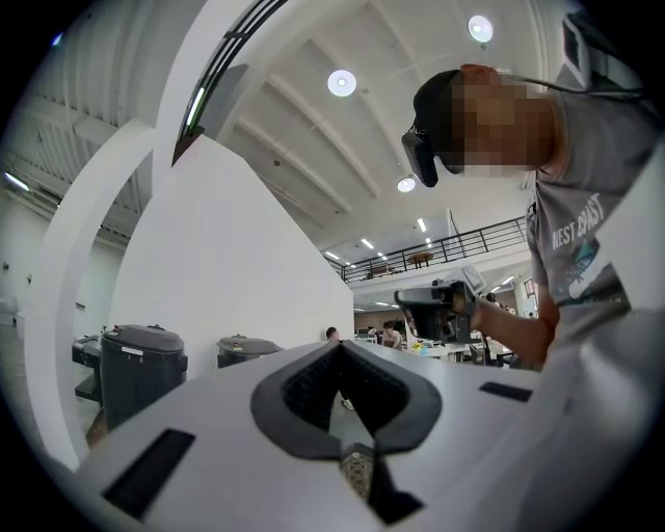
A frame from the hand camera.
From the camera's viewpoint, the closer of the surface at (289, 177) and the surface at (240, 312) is the surface at (240, 312).
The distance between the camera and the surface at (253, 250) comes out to 1.93 m.
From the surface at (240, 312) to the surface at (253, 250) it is 0.79 m.
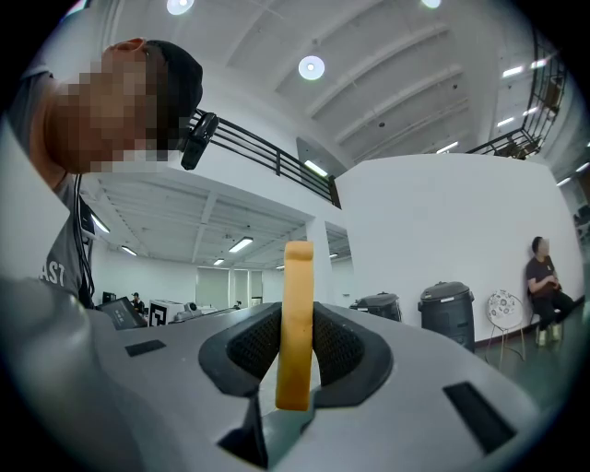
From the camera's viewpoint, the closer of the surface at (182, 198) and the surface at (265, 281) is the surface at (182, 198).
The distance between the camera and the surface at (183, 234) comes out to 2.64 m.
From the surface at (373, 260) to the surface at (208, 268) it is 6.06 m.
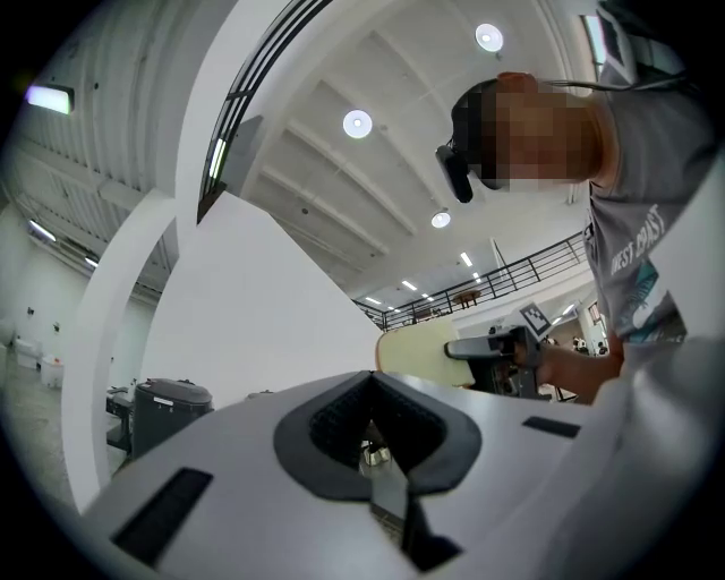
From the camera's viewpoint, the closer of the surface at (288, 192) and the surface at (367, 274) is the surface at (288, 192).
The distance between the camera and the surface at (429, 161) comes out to 3.83 m.
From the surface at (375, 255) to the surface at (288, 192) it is 4.06 m.
